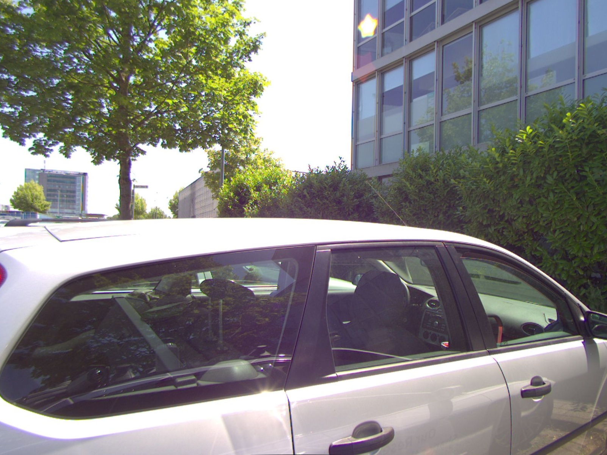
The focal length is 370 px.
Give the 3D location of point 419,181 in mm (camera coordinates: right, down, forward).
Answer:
(2264, -869, 7321)

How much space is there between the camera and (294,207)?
944cm

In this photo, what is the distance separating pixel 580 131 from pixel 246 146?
16.2 meters

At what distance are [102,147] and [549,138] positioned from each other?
9.31 meters

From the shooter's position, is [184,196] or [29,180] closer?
[184,196]

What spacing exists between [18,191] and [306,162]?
8279 cm

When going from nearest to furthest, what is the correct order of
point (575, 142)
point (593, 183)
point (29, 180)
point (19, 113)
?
point (593, 183) < point (575, 142) < point (19, 113) < point (29, 180)

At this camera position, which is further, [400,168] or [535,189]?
[400,168]

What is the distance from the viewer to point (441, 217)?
686 centimetres

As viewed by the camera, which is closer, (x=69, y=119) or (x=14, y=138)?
(x=69, y=119)

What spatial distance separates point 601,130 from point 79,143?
1094 centimetres

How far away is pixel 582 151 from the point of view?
4.60 m

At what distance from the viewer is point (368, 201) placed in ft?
27.3

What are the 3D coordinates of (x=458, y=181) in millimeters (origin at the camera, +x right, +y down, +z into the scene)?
(2826, -801, 6871)

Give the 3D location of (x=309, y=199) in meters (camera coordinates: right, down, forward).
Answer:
(0.14, -0.67, 9.19)

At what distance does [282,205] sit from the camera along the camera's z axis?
10252 mm

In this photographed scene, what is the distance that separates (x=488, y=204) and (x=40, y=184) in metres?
89.5

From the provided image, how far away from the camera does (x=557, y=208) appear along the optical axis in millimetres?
4701

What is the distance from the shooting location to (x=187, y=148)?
11674 mm

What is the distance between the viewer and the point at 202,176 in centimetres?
1981

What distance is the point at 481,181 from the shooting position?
18.0 ft

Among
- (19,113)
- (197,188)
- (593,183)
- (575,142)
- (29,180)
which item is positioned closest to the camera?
(593,183)

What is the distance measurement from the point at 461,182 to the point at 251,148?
14.7 m
